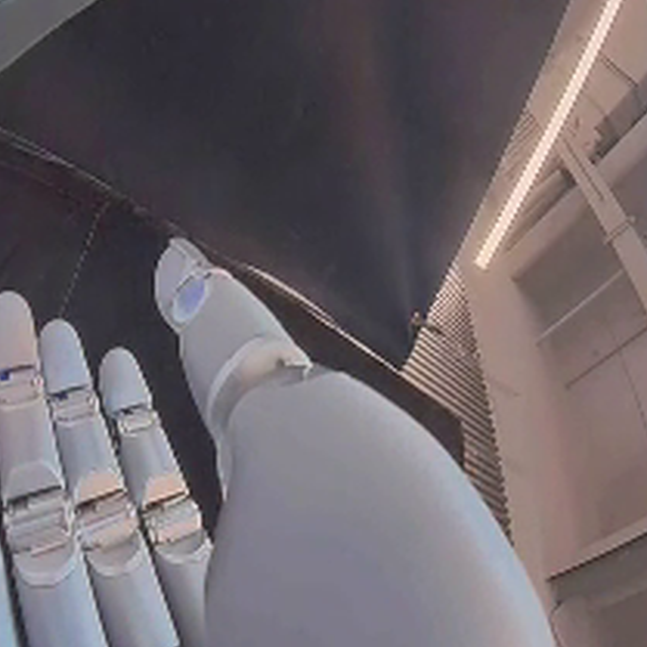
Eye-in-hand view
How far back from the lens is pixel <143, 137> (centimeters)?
Its depth is about 84.2 centimeters.

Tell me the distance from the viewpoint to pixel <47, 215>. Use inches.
Estimated at 30.3 inches.

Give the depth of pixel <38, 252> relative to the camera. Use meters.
About 0.729 meters from the camera.

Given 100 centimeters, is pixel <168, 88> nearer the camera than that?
yes

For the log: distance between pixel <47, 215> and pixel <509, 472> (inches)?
Somewhere around 70.0 inches.

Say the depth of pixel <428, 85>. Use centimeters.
95.8 centimeters or so.

